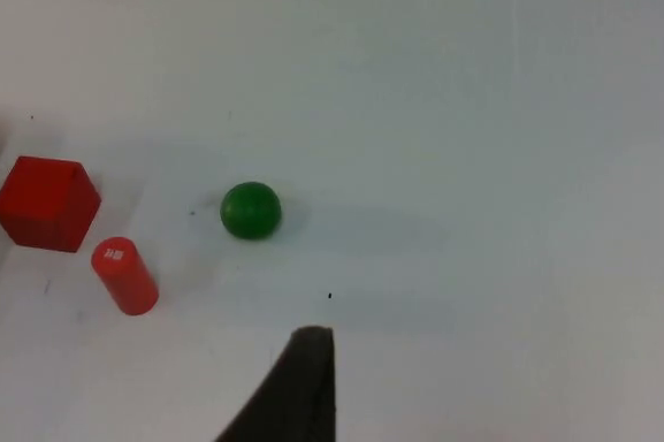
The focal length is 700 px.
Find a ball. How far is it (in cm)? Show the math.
Location: (251, 212)
Edge pixels: (220, 210), (281, 210)
Apparent span = 281 - 220 = 61 px
True span ≈ 4.5 cm
Depth = focal length · true span / apparent span = 700 · 4.5 / 61 = 51.6 cm
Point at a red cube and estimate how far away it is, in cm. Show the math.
Location: (48, 200)
Edge pixels: (42, 247), (53, 159)
Apparent span = √((53 - 42)² + (247 - 159)²) = 89 px
True span ≈ 6.7 cm
Depth = focal length · true span / apparent span = 700 · 6.7 / 89 = 52.7 cm
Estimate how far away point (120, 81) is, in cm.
64.9
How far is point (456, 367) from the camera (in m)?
0.470
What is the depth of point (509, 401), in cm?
45.6
